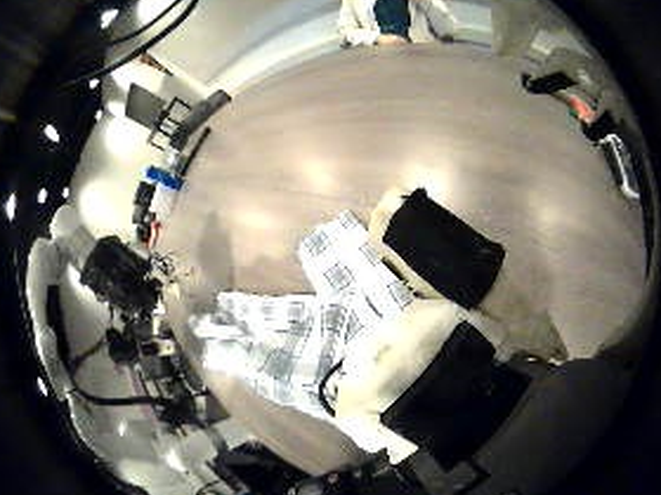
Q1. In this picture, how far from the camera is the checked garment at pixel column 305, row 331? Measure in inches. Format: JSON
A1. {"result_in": 8.4}

